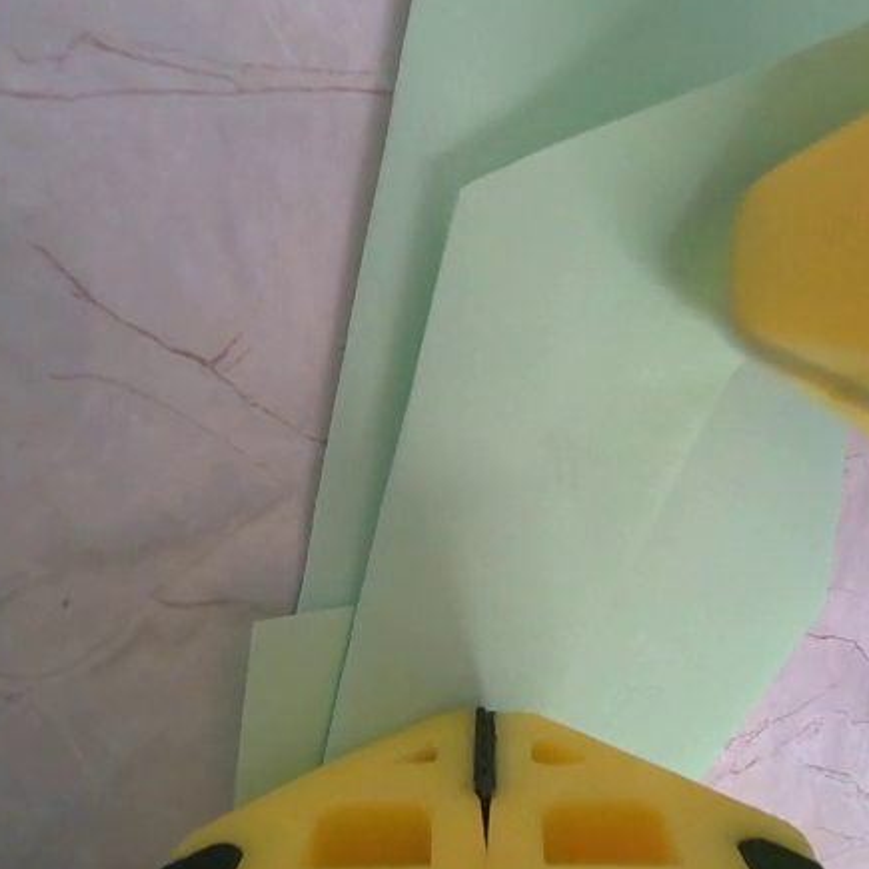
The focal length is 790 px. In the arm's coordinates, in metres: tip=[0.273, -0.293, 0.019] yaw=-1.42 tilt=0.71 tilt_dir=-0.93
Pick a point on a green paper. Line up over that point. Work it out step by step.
Green paper: at (296, 650)
Spot straight below the gripper: (468, 748)
Gap right in the picture ~ -0.022 m
Gap up in the picture ~ 0.017 m
Picture right, in the arm's axes = (cos(yaw), sin(yaw)) = (cos(-1.42), sin(-1.42)) = (0.150, -0.989)
Picture up, in the arm's axes = (-sin(yaw), cos(yaw)) = (0.989, 0.150)
Move = gap right * picture right + gap up * picture up = -0.022 * (0.150, -0.989) + 0.017 * (0.989, 0.150) = (0.014, 0.024) m
Goal = tip + move = (0.273, -0.293) + (0.014, 0.024) = (0.287, -0.269) m
Distance to move = sqrt(0.014**2 + 0.024**2) = 0.028 m
Lined up to begin with (within 0.02 m)? 0.028 >= 0.02, so no
